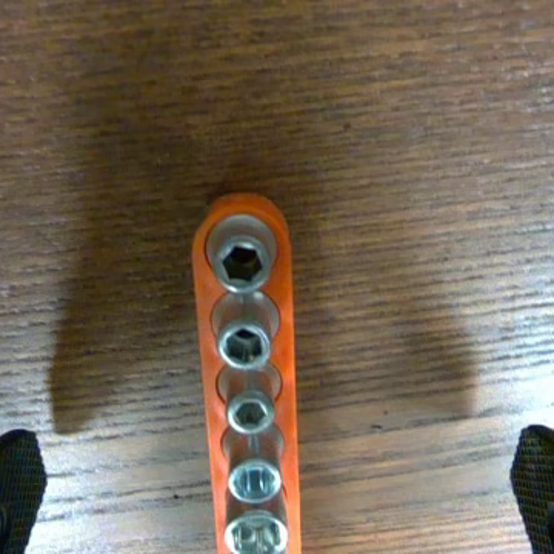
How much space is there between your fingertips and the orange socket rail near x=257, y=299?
That's about 1.3 inches.
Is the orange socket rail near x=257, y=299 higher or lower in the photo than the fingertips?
The orange socket rail near x=257, y=299 is higher in the photo.
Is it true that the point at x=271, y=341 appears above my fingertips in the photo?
Yes.
